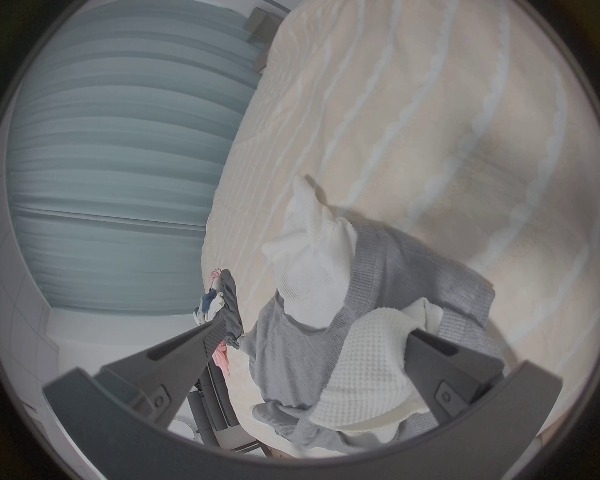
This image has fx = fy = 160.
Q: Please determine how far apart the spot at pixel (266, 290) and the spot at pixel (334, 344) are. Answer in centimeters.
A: It's about 21.7 cm.
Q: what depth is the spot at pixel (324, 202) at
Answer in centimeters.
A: 23.7 cm from the camera.
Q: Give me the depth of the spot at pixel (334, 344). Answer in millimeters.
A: Approximately 186 mm.
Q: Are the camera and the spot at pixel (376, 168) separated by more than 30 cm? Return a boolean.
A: False
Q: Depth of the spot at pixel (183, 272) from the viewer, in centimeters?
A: Roughly 153.2 cm.
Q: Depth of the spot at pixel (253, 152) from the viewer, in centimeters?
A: Close to 52.0 cm.
